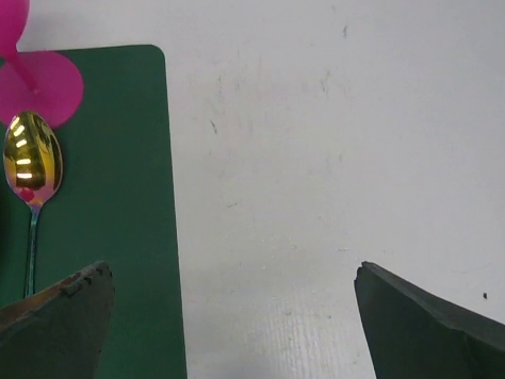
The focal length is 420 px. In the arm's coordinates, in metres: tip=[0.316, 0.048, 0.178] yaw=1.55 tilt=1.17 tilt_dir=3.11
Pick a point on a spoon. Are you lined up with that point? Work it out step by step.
Spoon: pixel (32, 157)
Going straight down, the gripper lands at: (228, 308)
Error right in the picture ≈ -0.140 m
Error up in the picture ≈ 0.101 m
Picture right, in the arm's axes = (cos(yaw), sin(yaw)) = (cos(1.55), sin(1.55)) = (0.021, 1.000)
Picture up, in the arm's axes = (-sin(yaw), cos(yaw)) = (-1.000, 0.021)
Move = error right × picture right + error up × picture up = -0.140 × (0.021, 1.000) + 0.101 × (-1.000, 0.021) = (-0.104, -0.138) m
New position = tip + move = (0.316, 0.048) + (-0.104, -0.138) = (0.212, -0.090) m
Length of the move = √((-0.104)² + (-0.138)²) = 0.173 m
Lined up (within 0.02 m)? 0.173 ≥ 0.02, so no
